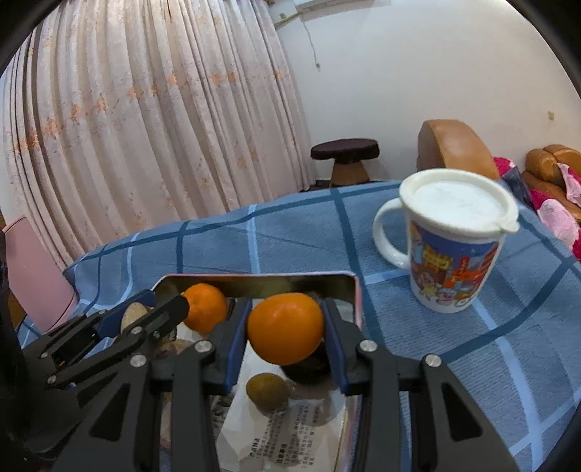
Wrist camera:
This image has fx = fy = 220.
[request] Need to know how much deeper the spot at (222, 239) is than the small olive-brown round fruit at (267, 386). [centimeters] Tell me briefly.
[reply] About 14.0 centimeters.
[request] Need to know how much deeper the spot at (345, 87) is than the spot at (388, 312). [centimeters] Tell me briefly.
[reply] About 158.5 centimeters.
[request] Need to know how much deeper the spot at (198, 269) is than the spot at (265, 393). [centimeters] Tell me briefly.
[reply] About 14.0 centimeters.
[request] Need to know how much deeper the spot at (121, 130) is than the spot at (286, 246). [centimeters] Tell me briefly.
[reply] About 59.9 centimeters.
